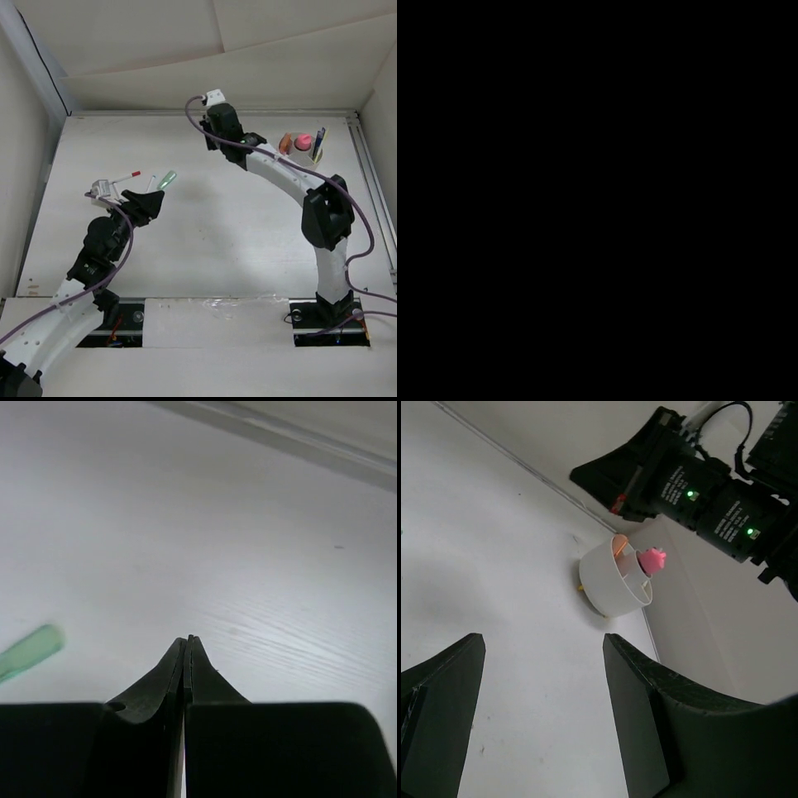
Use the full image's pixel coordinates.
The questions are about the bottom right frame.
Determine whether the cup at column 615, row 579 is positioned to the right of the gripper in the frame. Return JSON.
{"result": true}
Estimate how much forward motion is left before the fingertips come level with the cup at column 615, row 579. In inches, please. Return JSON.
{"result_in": 12.4}
